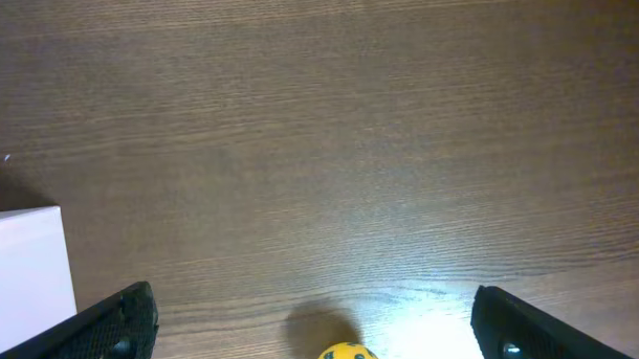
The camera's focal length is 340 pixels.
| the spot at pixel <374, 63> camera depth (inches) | 12 |
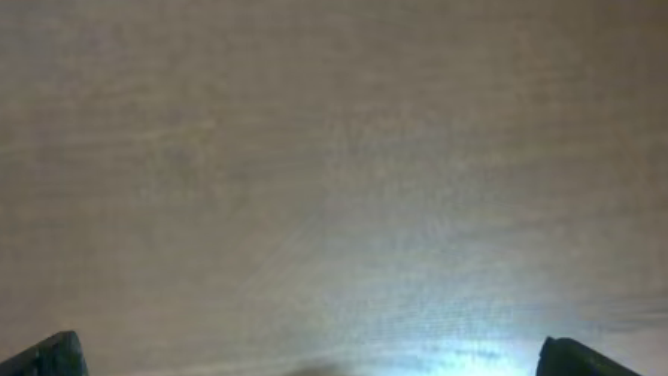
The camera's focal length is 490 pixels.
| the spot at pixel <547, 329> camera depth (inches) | 14 |
